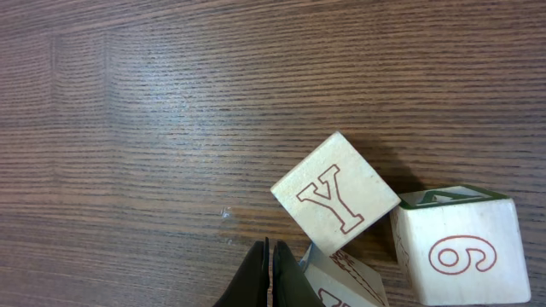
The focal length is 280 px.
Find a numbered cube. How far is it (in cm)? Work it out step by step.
Location: (333, 192)
Edges: (299, 225), (369, 165)
Size in the image = √((369 - 299)² + (225 - 165)²) = 92 px
Actual size ≈ 3.0 cm
Distance = focal length · actual size / size in the image = 280 · 3.0 / 92 = 9.1 cm
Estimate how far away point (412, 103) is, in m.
0.110
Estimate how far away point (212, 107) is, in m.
0.130
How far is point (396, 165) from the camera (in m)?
0.112
